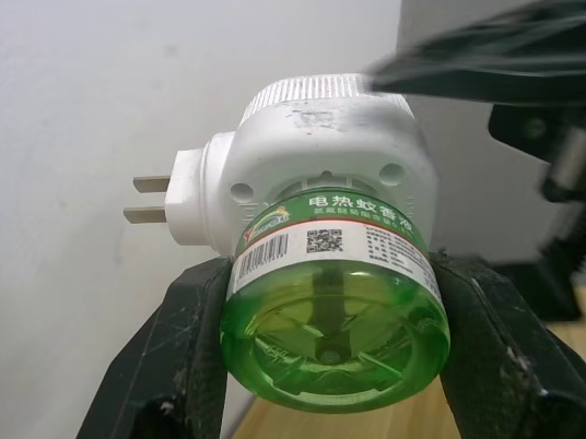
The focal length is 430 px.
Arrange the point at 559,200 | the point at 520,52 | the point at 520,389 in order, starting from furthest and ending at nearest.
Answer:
the point at 559,200
the point at 520,52
the point at 520,389

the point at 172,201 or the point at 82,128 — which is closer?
the point at 172,201

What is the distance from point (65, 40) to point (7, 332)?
0.094 metres

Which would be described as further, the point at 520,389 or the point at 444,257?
the point at 444,257

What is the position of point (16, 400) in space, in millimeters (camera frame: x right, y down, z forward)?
(-88, 58, 133)

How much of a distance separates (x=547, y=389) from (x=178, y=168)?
0.300ft

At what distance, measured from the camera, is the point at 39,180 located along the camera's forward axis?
135 millimetres

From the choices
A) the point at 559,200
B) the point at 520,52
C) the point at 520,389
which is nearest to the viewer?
the point at 520,389

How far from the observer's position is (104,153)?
0.156 meters

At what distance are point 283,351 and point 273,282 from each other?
15 mm

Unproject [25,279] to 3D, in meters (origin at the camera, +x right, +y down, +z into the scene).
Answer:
(-0.084, 0.019, 0.133)

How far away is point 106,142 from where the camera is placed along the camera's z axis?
15.7 centimetres

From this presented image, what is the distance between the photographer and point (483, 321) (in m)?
0.067

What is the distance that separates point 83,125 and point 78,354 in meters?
0.082

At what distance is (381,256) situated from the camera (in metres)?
0.073

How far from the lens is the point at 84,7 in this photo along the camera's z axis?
0.142 metres

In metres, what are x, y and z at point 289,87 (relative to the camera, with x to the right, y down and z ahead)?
(-0.001, -0.032, 0.106)

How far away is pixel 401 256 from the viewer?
0.247 feet

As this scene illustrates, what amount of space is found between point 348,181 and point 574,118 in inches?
2.91

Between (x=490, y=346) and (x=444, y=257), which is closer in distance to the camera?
(x=490, y=346)

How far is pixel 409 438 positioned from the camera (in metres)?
0.271

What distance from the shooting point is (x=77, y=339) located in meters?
0.153

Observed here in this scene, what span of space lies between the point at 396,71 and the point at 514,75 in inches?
0.98
